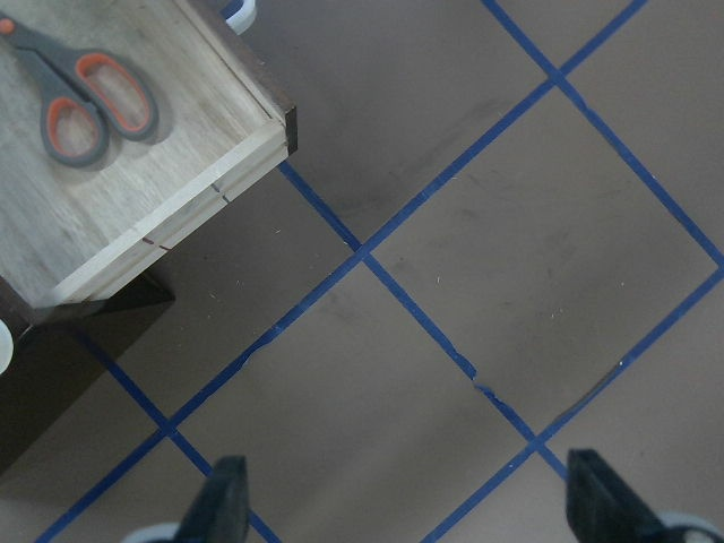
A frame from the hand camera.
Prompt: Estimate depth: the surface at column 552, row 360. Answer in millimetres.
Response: It's roughly 481 mm from the lens.

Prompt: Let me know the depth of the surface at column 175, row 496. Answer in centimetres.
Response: Depth: 48.2 cm.

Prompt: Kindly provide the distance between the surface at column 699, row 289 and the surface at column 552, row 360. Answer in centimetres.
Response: Estimated: 15.0 cm.

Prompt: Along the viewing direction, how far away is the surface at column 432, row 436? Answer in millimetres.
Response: Estimated at 482 mm.

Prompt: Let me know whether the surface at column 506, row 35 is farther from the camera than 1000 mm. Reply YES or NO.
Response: NO

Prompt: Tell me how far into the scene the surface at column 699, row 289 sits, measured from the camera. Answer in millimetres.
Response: 481 mm or so.

